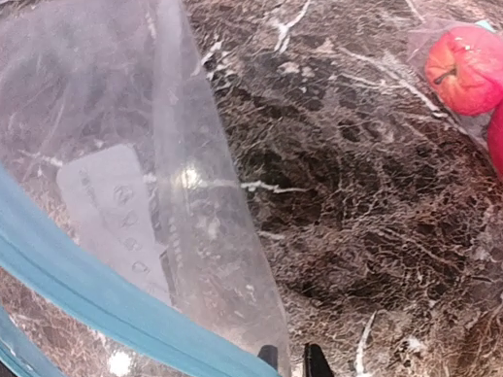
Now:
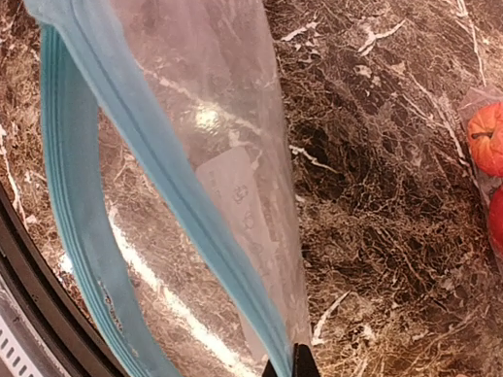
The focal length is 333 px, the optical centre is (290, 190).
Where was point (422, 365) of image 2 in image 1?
[489, 349]
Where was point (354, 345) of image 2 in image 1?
[406, 363]
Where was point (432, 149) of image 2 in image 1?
[399, 116]
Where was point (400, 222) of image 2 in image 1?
[399, 211]
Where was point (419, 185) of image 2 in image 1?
[402, 162]
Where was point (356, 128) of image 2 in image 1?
[307, 133]
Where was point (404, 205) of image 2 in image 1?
[395, 191]
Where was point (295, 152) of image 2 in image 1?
[252, 188]
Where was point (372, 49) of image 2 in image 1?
[289, 41]
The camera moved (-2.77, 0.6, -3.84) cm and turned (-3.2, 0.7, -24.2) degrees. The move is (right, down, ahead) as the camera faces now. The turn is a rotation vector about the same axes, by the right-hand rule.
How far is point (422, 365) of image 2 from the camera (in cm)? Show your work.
Match in image 1: (489, 349)
Lens distortion: too large to triangulate
Depth ≈ 24.5 cm
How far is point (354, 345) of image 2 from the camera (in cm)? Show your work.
Match in image 1: (406, 363)
Lens distortion: too large to triangulate
Depth ≈ 24.6 cm
